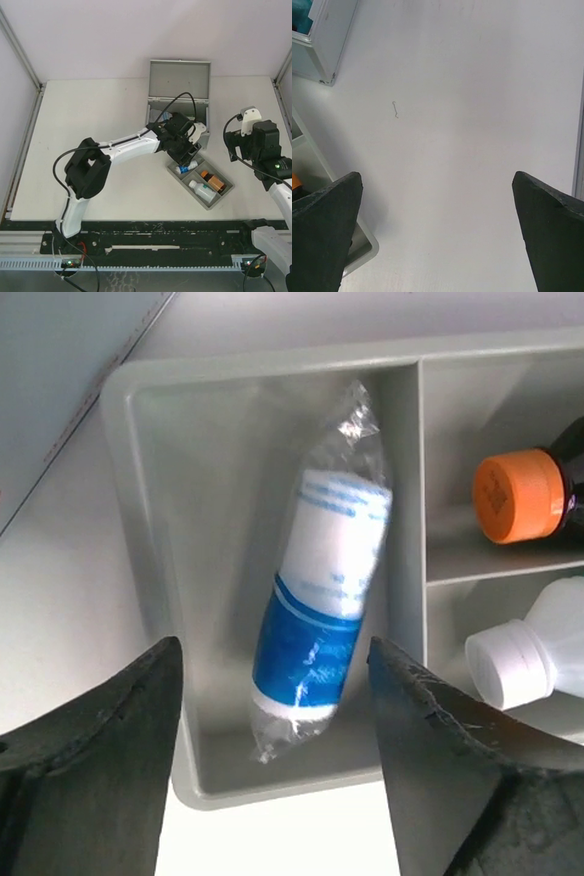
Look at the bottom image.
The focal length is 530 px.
**Question:** How far should the jaws open to grab the blue-and-white wrapped roll at pixel (315,586)?
a: 1.1 in b: 2.1 in c: 7.0 in d: 3.8 in
**Answer:** a

**Question:** Verify: width of the orange cap at pixel (518,497) > 0.5 in?
a: No b: Yes
**Answer:** b

**Question:** How much length does the blue-and-white wrapped roll at pixel (315,586) have?
a: 3.4 in b: 4.8 in c: 7.0 in
**Answer:** b

**Question:** What's the depth to the blue-and-white wrapped roll at pixel (315,586)?
a: 6.3 in b: 3.3 in
**Answer:** a

**Question:** How distant is the tray at pixel (274,368) from the orange cap at pixel (518,497)?
a: 4.9 in b: 2.2 in c: 7.3 in d: 3.2 in
**Answer:** d

